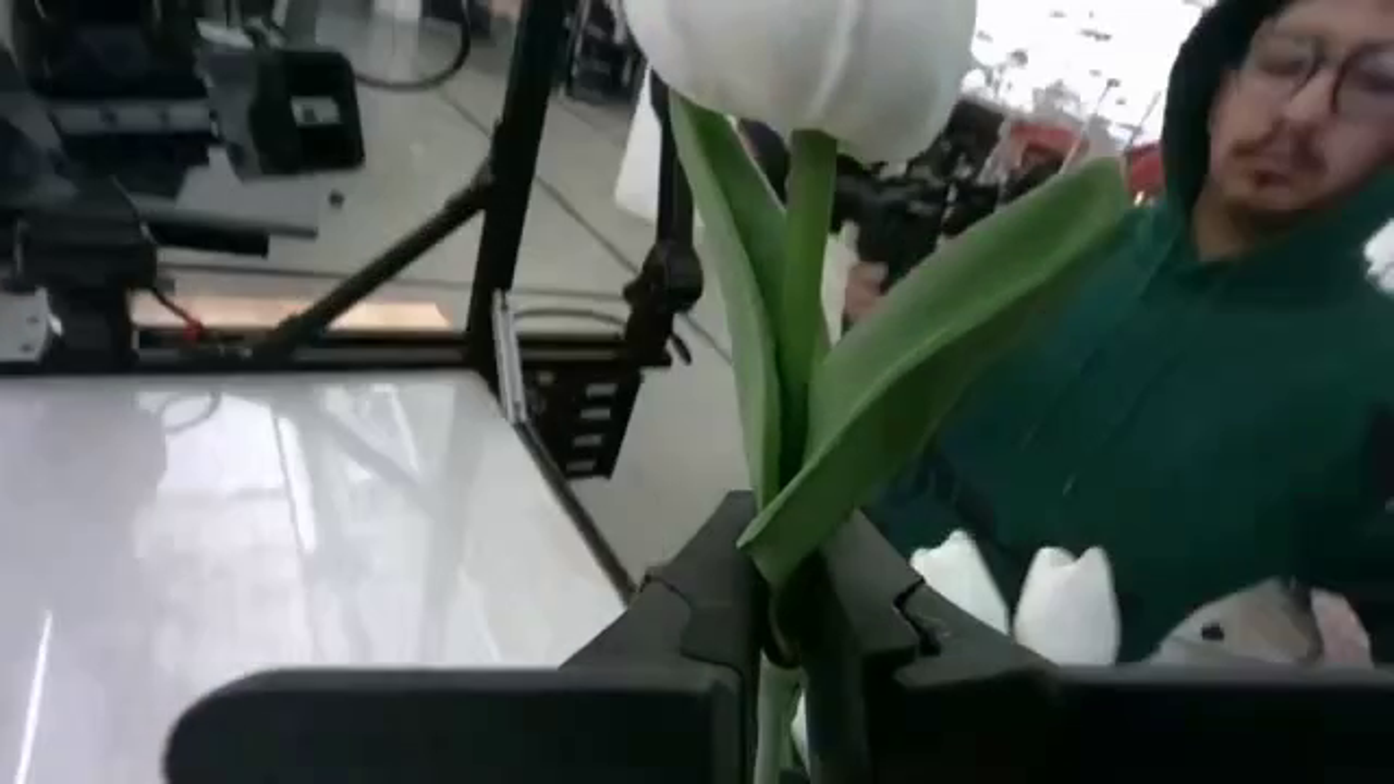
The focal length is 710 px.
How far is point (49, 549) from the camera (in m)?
0.477
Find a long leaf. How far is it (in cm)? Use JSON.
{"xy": [970, 301], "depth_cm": 8.1}
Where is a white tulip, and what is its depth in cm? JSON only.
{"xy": [844, 68], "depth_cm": 7.9}
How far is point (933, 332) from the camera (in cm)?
8.2
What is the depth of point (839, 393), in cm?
8.7
